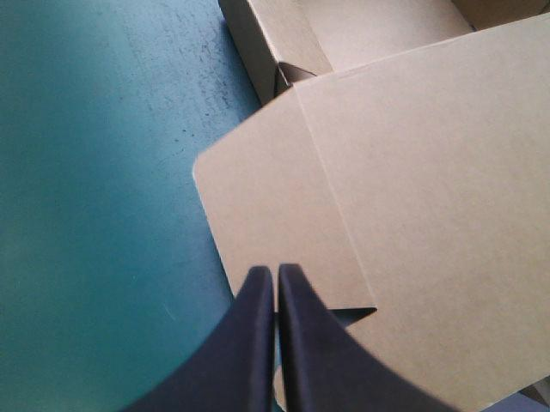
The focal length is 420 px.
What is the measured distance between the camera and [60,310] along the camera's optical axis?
351mm

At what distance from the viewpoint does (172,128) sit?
43.3 cm

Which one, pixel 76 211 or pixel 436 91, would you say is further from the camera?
pixel 76 211

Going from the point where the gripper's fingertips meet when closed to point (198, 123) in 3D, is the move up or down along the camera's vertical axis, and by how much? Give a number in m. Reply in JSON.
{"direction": "up", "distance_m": 0.095}

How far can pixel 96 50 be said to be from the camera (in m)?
0.476

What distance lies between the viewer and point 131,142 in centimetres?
42.4

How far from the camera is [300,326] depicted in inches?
3.31

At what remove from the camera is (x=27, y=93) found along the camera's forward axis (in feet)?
1.466

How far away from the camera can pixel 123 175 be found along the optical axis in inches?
16.03

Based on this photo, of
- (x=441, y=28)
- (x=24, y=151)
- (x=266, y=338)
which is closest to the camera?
(x=266, y=338)

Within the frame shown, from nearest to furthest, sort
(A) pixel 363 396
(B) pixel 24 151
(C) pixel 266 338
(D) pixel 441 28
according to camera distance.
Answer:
(A) pixel 363 396 → (C) pixel 266 338 → (B) pixel 24 151 → (D) pixel 441 28

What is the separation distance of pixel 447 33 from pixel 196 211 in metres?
0.358

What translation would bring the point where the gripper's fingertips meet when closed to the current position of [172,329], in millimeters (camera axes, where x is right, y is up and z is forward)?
(-82, -86, 226)

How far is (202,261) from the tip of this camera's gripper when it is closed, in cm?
26.2

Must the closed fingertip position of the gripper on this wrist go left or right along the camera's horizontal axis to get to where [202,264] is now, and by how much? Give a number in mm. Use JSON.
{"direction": "left", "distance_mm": 62}

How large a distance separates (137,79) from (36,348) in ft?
0.903

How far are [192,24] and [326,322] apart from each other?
18.76 inches

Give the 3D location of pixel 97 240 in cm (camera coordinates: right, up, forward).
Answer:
(-15.4, -5.0, 37.8)

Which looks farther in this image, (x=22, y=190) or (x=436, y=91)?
(x=22, y=190)

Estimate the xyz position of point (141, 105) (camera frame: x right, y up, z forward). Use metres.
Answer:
(-0.136, 0.083, 0.445)

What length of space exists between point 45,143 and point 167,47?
16.6 centimetres

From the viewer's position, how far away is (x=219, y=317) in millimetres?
351

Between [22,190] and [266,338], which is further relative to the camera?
[22,190]

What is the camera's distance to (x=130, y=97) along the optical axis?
1.471ft

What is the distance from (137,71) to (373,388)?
0.459 meters

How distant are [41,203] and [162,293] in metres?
0.144

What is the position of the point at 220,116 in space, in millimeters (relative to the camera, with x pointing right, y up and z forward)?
(-53, 71, 441)
